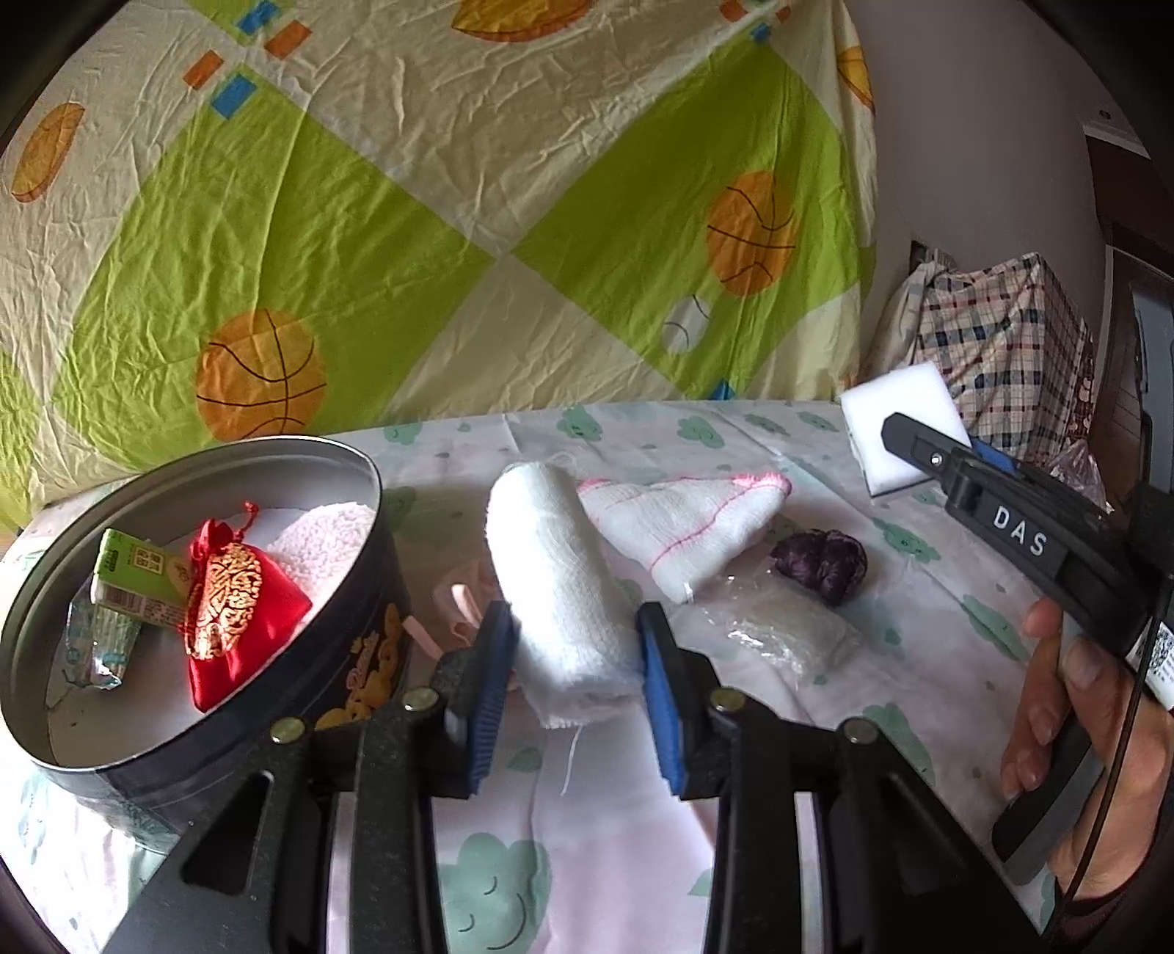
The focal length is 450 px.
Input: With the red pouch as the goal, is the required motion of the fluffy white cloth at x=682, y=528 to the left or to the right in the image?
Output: left
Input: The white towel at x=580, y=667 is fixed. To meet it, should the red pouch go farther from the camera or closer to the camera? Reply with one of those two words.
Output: closer
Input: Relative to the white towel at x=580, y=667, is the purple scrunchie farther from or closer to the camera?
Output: farther
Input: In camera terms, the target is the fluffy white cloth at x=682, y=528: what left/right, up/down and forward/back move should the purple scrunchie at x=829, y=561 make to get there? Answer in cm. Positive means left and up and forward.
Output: 8.2, 1.9, 2.5
